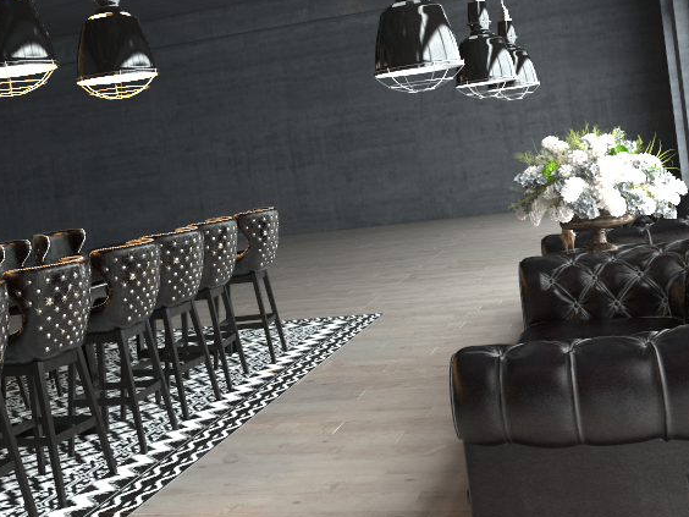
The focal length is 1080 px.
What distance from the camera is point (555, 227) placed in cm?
1521

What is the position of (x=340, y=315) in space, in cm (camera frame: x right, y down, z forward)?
(-4, 50, 962)

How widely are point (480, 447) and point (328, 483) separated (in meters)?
1.51

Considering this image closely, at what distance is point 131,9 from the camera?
18.3m

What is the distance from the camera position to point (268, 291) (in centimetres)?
807

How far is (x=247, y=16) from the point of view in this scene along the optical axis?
64.1 feet

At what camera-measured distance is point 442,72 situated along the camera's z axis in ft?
62.2

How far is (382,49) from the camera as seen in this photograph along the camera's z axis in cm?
453

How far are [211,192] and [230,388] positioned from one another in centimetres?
1359

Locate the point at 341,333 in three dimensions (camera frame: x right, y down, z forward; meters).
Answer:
(-0.03, 0.59, 8.69)

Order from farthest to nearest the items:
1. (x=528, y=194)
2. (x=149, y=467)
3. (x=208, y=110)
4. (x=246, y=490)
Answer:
(x=208, y=110)
(x=528, y=194)
(x=149, y=467)
(x=246, y=490)

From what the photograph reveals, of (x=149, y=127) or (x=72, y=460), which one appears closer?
(x=72, y=460)

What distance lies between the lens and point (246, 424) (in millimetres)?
6090

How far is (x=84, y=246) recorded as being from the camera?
21181 millimetres

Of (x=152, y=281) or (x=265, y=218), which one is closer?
(x=152, y=281)

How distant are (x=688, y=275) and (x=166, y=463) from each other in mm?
2665

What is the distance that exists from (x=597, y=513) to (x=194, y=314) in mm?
3645

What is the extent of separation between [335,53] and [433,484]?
15414 millimetres

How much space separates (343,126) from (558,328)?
14604 mm

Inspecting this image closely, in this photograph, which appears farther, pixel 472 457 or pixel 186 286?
pixel 186 286

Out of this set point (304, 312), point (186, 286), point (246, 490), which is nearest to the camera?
point (246, 490)

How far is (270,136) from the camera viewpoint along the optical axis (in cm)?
1990

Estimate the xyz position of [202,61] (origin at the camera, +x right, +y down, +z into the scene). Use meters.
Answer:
(-2.67, -3.70, 20.05)
